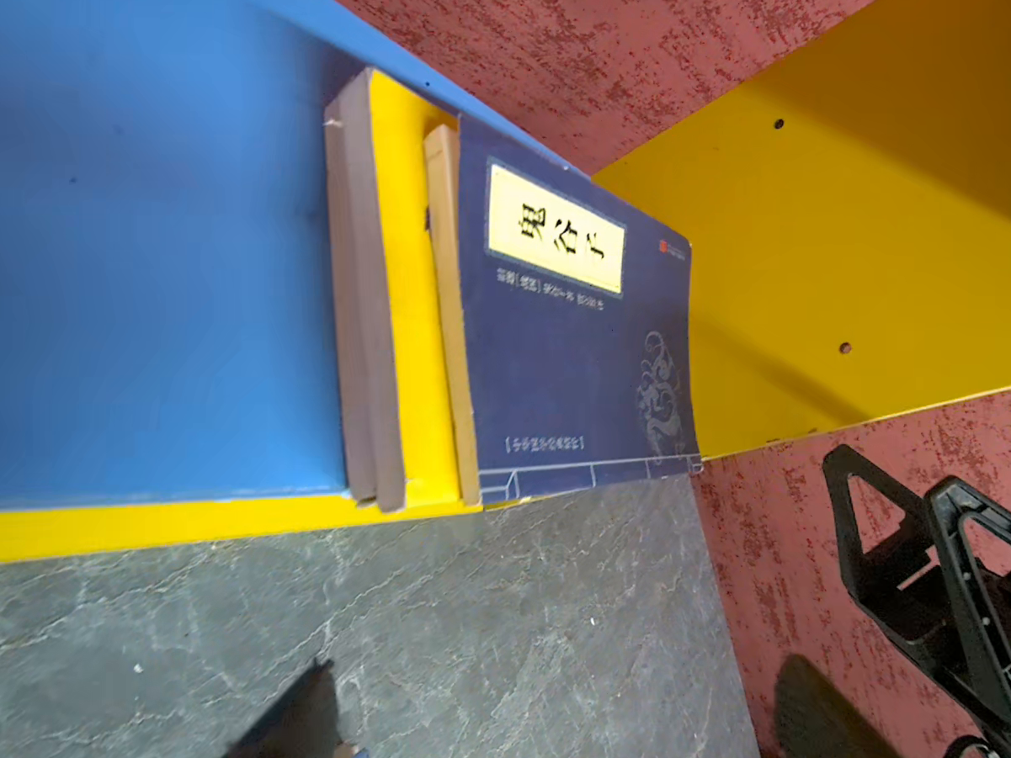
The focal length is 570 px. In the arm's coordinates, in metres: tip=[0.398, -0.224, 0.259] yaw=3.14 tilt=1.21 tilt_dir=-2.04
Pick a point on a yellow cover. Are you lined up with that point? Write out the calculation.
Yellow cover: at (404, 115)
Going straight down, the gripper lands at: (79, 712)
Error right in the image ≈ -0.010 m (measured parallel to the ground, though from here the point appears right of the landing spot)
Error up in the image ≈ 0.176 m
Image right, in the arm's axes = (cos(yaw), sin(yaw)) = (cos(3.14), sin(3.14)) = (-1.000, 0.002)
Image up, in the arm's axes = (-sin(yaw), cos(yaw)) = (-0.002, -1.000)
Move = error right · image right + error up · image up = -0.010 · (-1.000, 0.002) + 0.176 · (-0.002, -1.000) = (0.010, -0.176) m
Target = tip + move = (0.398, -0.224) + (0.010, -0.176) = (0.408, -0.400) m
Distance to move = √(0.010² + (-0.176)²) = 0.176 m
Lined up (within 0.02 m)? 0.176 ≥ 0.02, so no
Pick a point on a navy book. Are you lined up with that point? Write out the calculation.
Navy book: at (566, 273)
Going straight down, the gripper lands at: (79, 712)
Error right in the image ≈ 0.071 m
Error up in the image ≈ 0.151 m
Image right, in the arm's axes = (cos(yaw), sin(yaw)) = (cos(3.14), sin(3.14)) = (-1.000, 0.002)
Image up, in the arm's axes = (-sin(yaw), cos(yaw)) = (-0.002, -1.000)
Move = error right · image right + error up · image up = 0.071 · (-1.000, 0.002) + 0.151 · (-0.002, -1.000) = (-0.071, -0.151) m
Target = tip + move = (0.398, -0.224) + (-0.071, -0.151) = (0.327, -0.375) m
Distance to move = √((-0.071)² + (-0.151)²) = 0.167 m
Lined up (within 0.02 m)? 0.167 ≥ 0.02, so no
